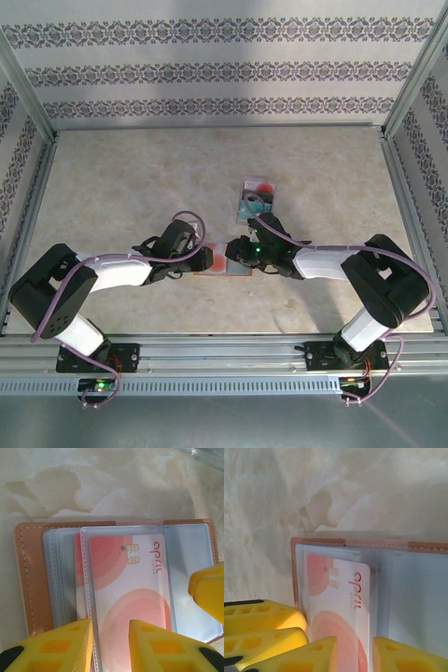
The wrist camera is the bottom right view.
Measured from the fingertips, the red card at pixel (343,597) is 4 centimeters away.
